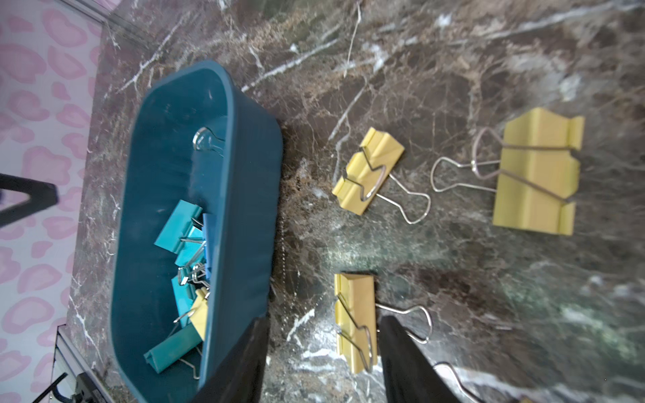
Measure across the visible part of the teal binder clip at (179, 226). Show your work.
Actual span ~ 2.8 cm
Opposite edges: (167, 220), (189, 232)
Span in the image = sqrt((189 - 167)**2 + (232 - 220)**2) = 25 px
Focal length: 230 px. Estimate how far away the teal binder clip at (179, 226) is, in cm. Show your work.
Depth = focal length * actual span / span in the image = 230 * 2.8 / 25 = 25.8 cm
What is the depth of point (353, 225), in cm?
16.4
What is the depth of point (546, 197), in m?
0.10
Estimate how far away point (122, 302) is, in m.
0.22
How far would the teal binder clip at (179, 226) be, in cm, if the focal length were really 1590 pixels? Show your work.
Depth = focal length * actual span / span in the image = 1590 * 2.8 / 25 = 178.1 cm
